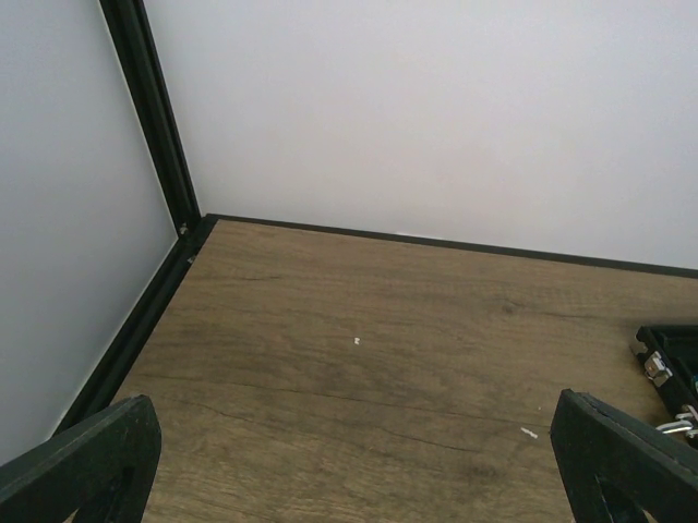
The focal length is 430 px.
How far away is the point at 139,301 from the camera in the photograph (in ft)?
1.750

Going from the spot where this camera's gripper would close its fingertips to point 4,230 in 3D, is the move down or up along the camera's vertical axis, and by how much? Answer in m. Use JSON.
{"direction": "up", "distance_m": 0.063}

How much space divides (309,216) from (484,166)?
24.1 centimetres

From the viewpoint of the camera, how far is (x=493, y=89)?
44.1cm

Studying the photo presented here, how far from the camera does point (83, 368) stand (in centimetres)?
45.1

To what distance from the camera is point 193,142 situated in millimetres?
541

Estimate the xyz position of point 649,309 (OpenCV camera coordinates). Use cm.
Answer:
(34.4, 5.2, 49.1)

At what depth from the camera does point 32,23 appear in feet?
1.131

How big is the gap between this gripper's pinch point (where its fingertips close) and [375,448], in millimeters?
301

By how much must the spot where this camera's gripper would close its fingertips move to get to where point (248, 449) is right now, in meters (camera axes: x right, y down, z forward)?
(-0.091, 0.123, 0.269)

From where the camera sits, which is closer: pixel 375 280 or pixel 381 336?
pixel 381 336

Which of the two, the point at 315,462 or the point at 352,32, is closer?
the point at 315,462

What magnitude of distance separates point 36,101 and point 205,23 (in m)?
0.180

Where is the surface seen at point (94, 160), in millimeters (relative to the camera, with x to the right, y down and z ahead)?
(-266, -107, 433)

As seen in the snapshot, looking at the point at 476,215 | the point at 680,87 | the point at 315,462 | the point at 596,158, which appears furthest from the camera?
the point at 476,215

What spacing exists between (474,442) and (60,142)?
463 millimetres

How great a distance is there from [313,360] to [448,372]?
5.34 inches

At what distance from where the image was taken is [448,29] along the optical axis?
408 millimetres

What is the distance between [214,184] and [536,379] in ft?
1.517

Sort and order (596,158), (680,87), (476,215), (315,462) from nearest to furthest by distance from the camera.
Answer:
(315,462), (680,87), (596,158), (476,215)

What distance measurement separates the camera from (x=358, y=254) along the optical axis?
1.778 ft

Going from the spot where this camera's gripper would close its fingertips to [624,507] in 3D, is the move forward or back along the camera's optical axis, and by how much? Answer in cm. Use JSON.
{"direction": "back", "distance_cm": 1.7}

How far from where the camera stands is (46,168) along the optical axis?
0.376 metres

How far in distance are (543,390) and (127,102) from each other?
0.536m

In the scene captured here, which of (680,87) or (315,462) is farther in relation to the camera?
(680,87)

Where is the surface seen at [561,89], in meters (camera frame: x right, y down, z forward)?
(0.212, -0.179, 0.432)

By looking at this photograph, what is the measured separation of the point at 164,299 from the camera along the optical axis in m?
0.503
